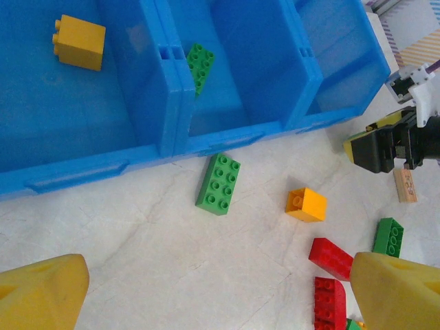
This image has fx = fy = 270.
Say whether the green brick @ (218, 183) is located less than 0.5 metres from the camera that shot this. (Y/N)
Y

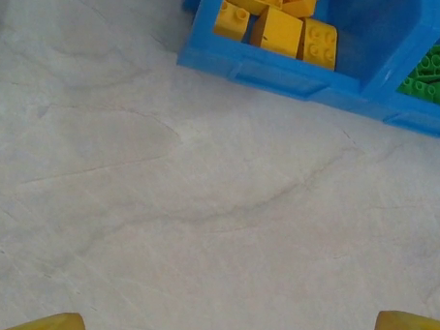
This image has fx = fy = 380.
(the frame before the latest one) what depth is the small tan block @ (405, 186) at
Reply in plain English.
The depth is 0.477 metres.

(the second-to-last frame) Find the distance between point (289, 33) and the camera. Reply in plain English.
The depth is 0.282 metres.

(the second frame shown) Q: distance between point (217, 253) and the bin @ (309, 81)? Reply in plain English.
Roughly 0.152 metres in a straight line.

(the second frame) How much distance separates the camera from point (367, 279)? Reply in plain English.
Looks like 0.344 metres.

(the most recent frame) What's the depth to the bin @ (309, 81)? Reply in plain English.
About 0.294 metres.

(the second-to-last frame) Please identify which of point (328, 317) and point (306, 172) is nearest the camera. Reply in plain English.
It's point (328, 317).

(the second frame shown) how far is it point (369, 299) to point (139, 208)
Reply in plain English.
Around 0.227 metres, point to point.

